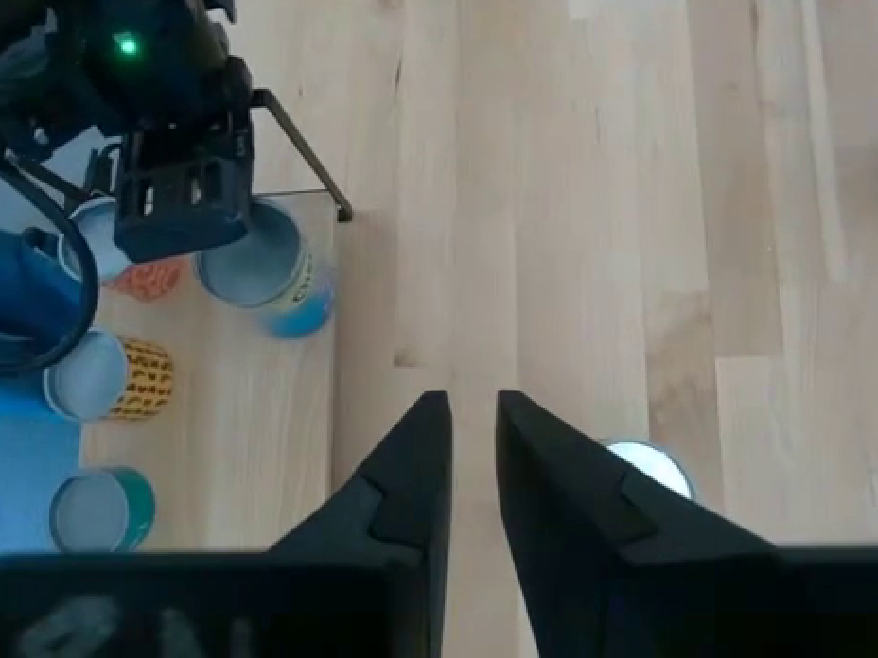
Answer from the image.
1. How far am I from the can located at (103,503), measured at the fingertips?
A) 86.2 centimetres
B) 40.4 centimetres
B
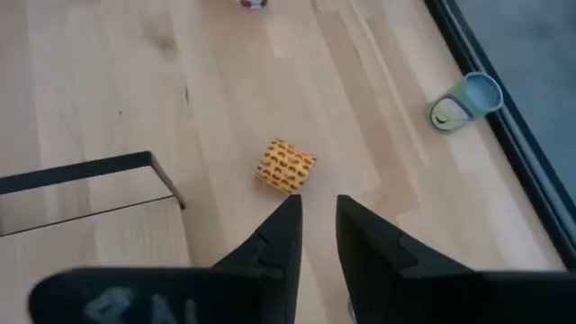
2. How far am I from the teal can, measured at the fingertips?
A) 40.6 centimetres
B) 185.3 centimetres
C) 19.0 centimetres
D) 86.7 centimetres
A
